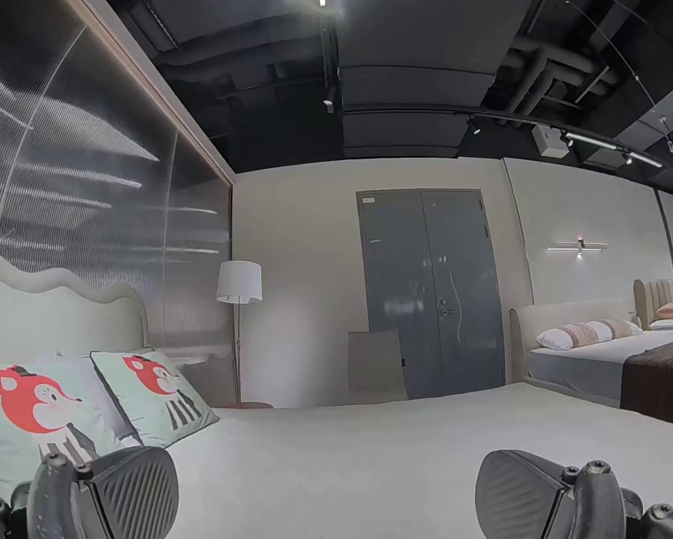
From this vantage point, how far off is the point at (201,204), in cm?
The depth is 247.6 cm.
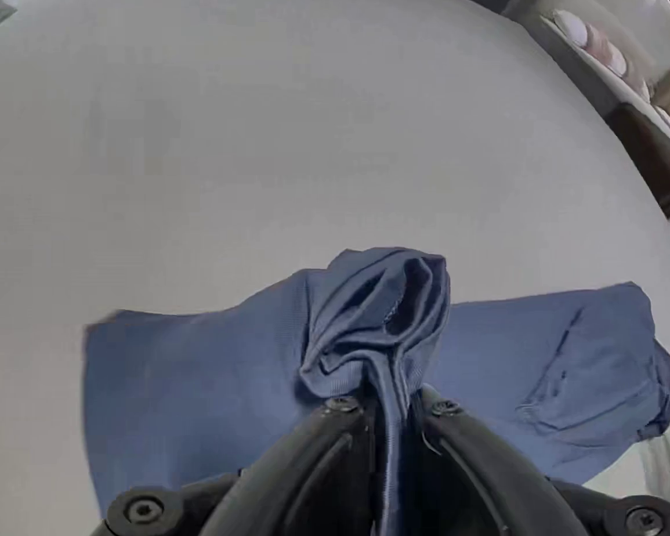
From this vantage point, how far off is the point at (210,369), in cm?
The depth is 15.4 cm.
